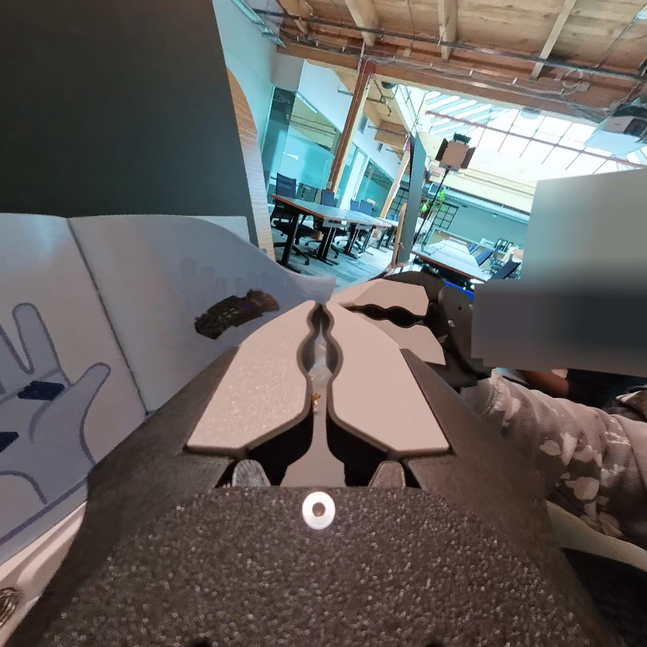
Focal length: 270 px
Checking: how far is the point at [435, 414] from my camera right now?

7.2 centimeters

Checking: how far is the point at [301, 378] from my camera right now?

8.2 centimeters

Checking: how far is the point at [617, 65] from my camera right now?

337.1 centimeters

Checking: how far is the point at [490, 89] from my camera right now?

400.0 centimeters

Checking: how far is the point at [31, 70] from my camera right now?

9.8 centimeters

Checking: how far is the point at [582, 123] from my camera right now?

369.1 centimeters

